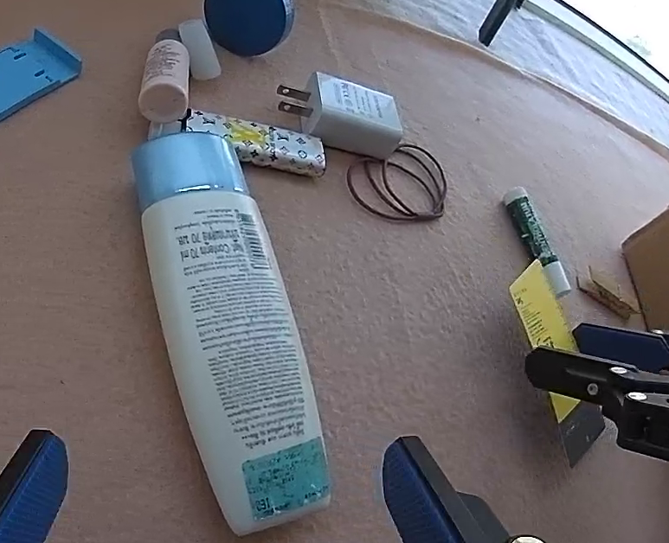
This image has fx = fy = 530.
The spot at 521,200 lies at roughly 0.311 m from the camera.
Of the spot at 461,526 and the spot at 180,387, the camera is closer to the spot at 461,526.
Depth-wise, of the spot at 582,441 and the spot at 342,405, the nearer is the spot at 342,405.
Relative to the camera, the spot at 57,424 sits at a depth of 0.147 m.
